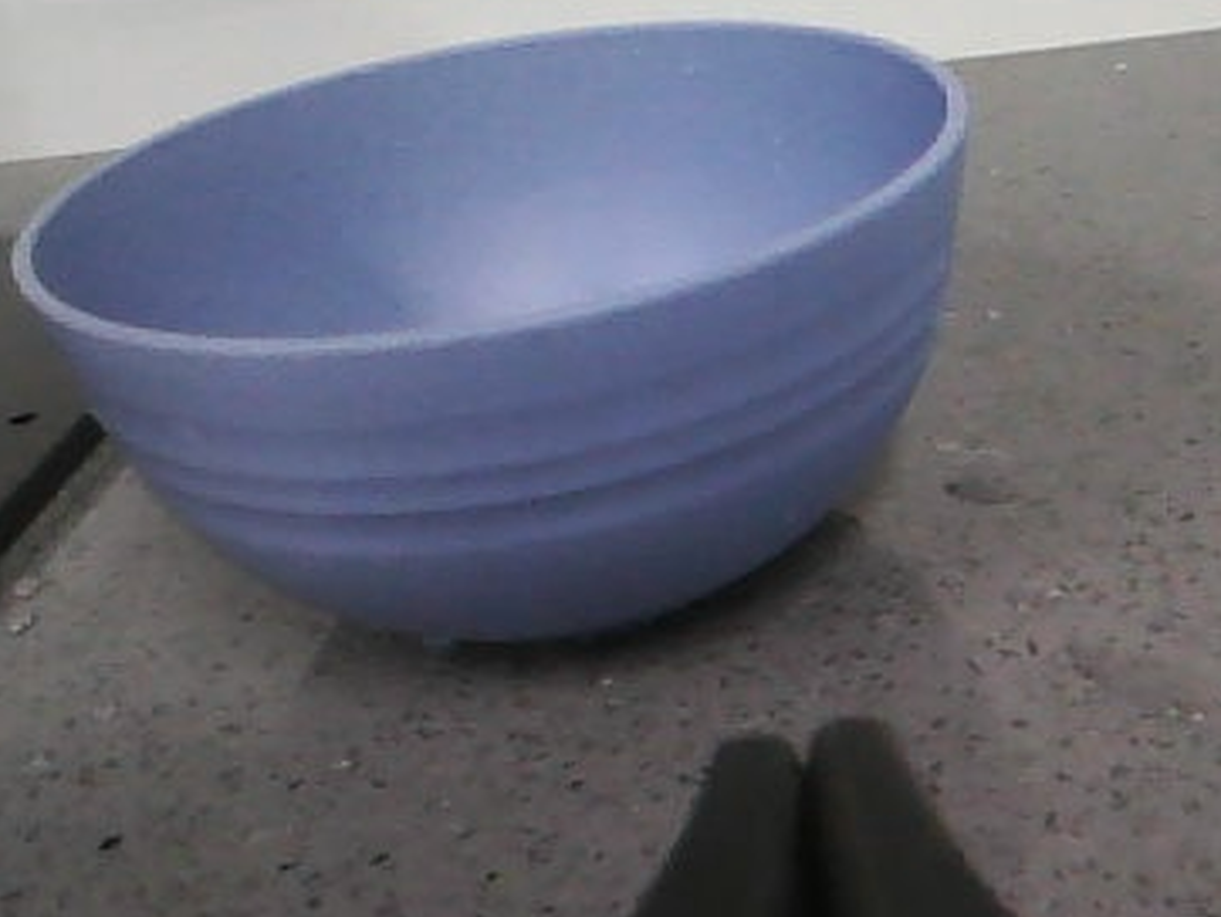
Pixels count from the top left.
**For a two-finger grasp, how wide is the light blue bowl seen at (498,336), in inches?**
About 4.7 in.

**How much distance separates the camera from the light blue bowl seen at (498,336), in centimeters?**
About 19.9 cm.

